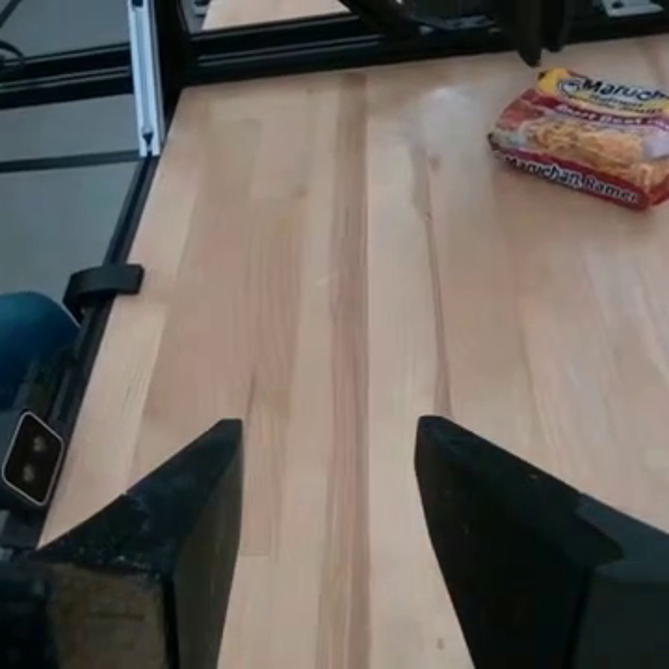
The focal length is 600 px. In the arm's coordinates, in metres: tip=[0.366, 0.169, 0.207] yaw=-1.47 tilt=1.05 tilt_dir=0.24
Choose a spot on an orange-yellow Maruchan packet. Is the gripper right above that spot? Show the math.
Orange-yellow Maruchan packet: at (604, 136)
Going straight down, the gripper lands at: (399, 664)
Error right in the picture: about 0.174 m
Error up in the picture: about 0.297 m
Picture right, in the arm's axes = (cos(yaw), sin(yaw)) = (cos(-1.47), sin(-1.47)) = (0.101, -0.995)
Picture up, in the arm's axes = (-sin(yaw), cos(yaw)) = (0.995, 0.101)
Move = error right * picture right + error up * picture up = 0.174 * (0.101, -0.995) + 0.297 * (0.995, 0.101) = (0.313, -0.143) m
New position = tip + move = (0.366, 0.169) + (0.313, -0.143) = (0.679, 0.026) m
Length of the move = sqrt(0.313^2 + (-0.143)^2) = 0.344 m
Lined up (within 0.02 m)? 0.344 >= 0.02, so no
